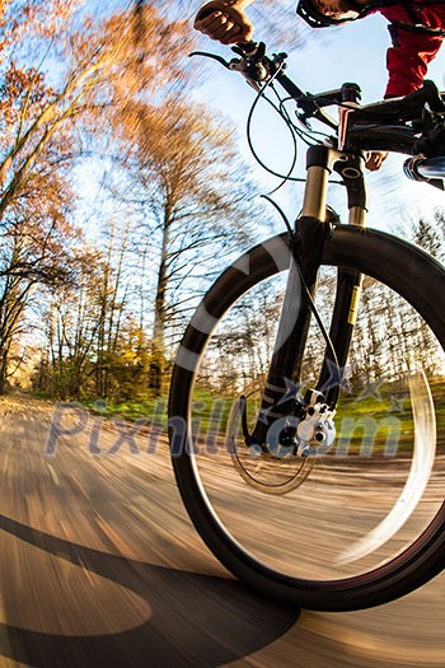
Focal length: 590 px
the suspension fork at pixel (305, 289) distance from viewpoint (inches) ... 37.9
